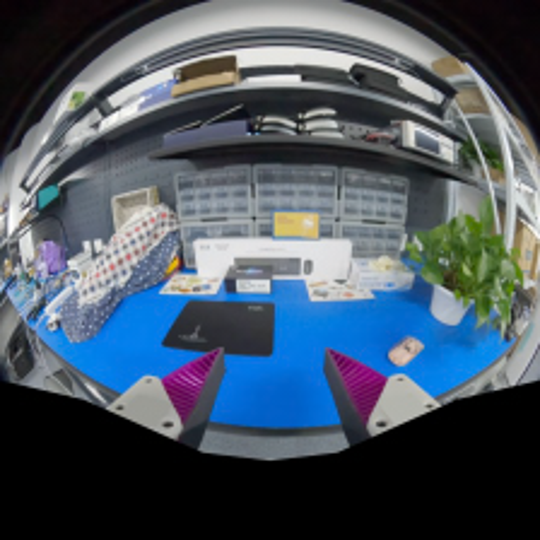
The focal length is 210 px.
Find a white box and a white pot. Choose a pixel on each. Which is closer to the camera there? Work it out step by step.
White box: pixel (290, 259), depth ~ 69.6 cm
White pot: pixel (444, 307), depth ~ 43.0 cm
Depths: 43.0 < 69.6
Closer: white pot
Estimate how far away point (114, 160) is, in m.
0.768
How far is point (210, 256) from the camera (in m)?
0.711
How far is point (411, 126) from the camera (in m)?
0.389
